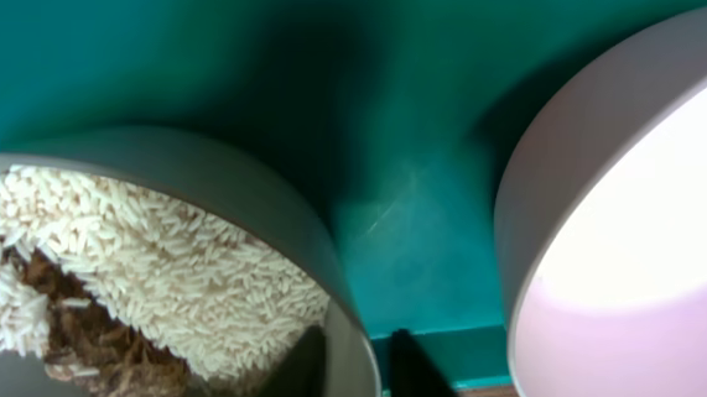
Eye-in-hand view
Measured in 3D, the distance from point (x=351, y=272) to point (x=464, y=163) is 5.2 centimeters.
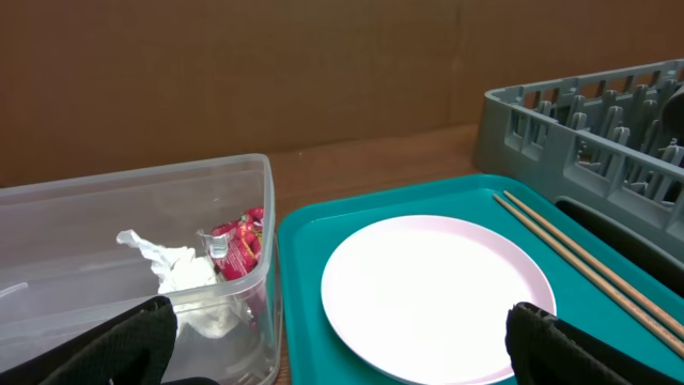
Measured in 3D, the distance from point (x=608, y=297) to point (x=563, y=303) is 3.8 centimeters.
